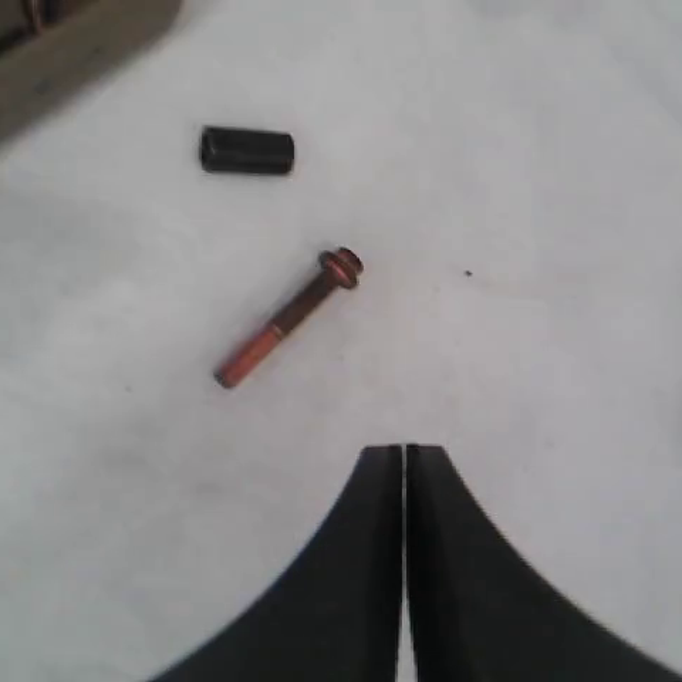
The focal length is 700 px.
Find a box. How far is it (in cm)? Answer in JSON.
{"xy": [41, 57], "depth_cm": 21.8}
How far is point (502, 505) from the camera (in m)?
0.335
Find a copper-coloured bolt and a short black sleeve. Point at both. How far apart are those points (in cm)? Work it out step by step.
Copper-coloured bolt: pixel (289, 318), depth ≈ 28.9 cm
Short black sleeve: pixel (247, 148), depth ≈ 28.9 cm
Gap in the image plane ≈ 7.2 cm
Depth gap = 28.9 − 28.9 = 0.0 cm
Straight-line distance = √(gap in the image plane² + depth gap²) = √(7.2² + 0.0²) = 7.2 cm
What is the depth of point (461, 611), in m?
0.070
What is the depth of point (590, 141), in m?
0.398
